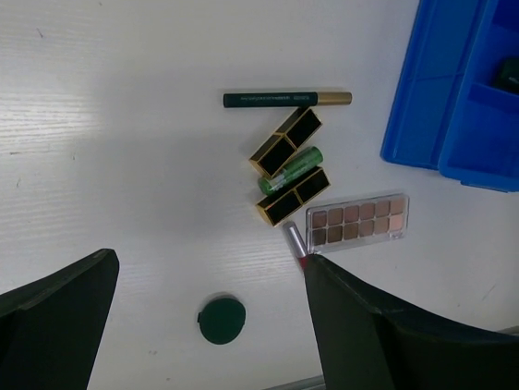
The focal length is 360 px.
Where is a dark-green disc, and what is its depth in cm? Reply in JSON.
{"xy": [223, 321], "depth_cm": 38.9}
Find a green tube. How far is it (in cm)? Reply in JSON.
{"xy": [292, 170], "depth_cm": 35.5}
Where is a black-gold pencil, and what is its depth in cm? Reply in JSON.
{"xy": [286, 100], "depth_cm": 34.0}
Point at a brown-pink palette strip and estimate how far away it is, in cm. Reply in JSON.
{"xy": [358, 219], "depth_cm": 40.9}
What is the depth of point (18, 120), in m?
0.290
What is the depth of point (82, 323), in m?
0.112
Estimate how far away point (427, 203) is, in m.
0.437
